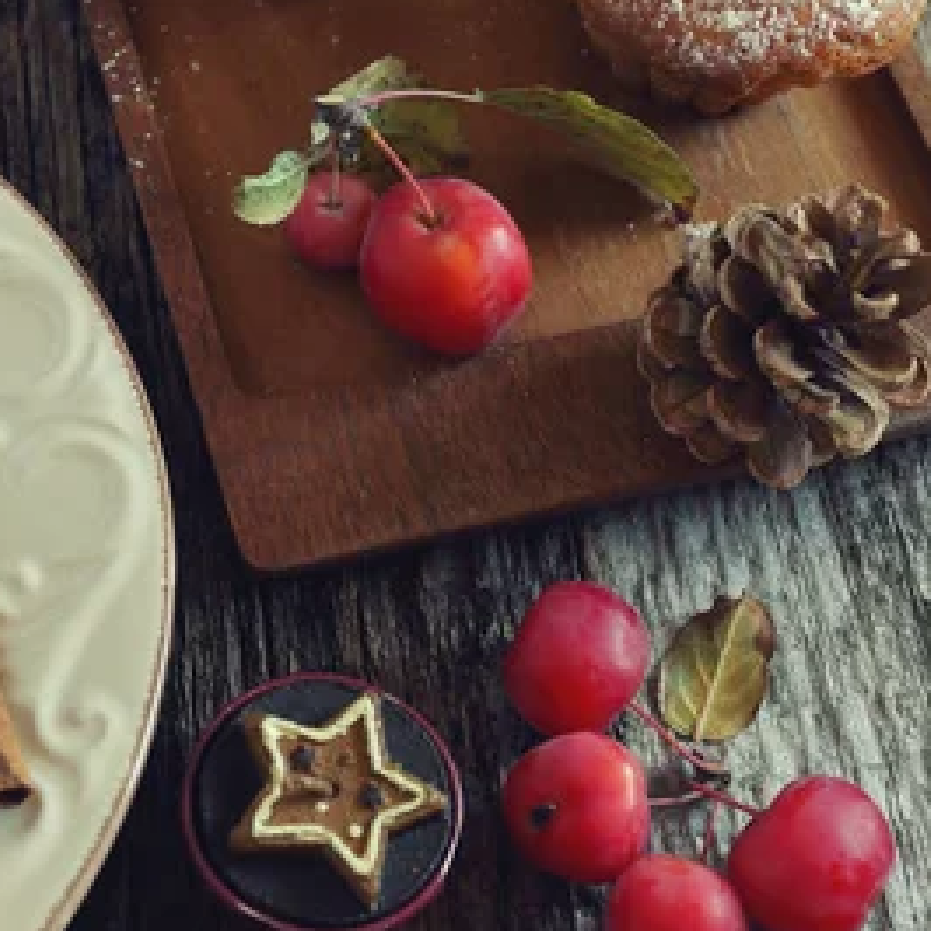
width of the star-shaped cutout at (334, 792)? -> approx. 2.6 centimeters
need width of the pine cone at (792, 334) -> approx. 4.8 centimeters
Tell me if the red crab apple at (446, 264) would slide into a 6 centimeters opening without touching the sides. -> yes
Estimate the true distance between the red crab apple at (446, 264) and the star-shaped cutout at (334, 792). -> approx. 8.7 centimeters
